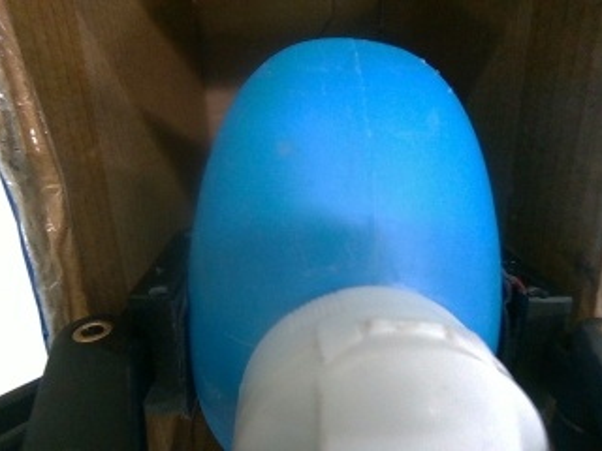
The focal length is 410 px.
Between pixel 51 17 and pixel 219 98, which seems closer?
pixel 51 17

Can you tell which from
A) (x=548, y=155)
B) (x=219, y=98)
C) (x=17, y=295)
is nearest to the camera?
(x=548, y=155)

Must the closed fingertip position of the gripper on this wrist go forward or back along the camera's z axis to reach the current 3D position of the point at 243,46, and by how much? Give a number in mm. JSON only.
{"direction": "forward", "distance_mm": 90}

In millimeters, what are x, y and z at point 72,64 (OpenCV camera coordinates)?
(-42, -30, 73)

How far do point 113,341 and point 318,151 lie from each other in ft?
0.15

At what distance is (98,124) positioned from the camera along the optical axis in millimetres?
74

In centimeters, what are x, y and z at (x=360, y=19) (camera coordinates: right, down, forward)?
(2.9, -10.1, 20.0)

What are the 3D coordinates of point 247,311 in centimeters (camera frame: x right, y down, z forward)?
(-0.9, 1.5, 7.0)

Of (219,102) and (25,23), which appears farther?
(219,102)

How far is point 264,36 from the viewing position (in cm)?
20.3

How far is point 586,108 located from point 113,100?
0.09 m

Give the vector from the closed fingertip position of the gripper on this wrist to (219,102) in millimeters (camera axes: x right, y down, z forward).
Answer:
(-48, -72, 97)

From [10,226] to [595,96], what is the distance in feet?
0.93

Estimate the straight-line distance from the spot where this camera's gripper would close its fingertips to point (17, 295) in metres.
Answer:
0.24

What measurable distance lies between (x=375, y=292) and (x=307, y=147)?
0.03 m

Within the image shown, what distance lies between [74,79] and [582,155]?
92 millimetres

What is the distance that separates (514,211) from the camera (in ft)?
0.27

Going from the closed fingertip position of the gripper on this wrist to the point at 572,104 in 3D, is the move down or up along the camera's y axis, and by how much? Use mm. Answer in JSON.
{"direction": "up", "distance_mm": 30}

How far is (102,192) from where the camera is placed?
68 millimetres

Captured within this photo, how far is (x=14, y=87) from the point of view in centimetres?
5.7

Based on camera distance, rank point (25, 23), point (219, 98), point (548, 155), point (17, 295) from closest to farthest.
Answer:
point (25, 23) < point (548, 155) < point (219, 98) < point (17, 295)

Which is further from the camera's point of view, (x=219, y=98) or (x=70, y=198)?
(x=219, y=98)

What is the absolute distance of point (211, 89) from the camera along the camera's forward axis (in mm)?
208

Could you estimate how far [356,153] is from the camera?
0.221 feet

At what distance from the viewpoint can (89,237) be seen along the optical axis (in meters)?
0.06

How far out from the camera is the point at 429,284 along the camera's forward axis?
6.8 centimetres
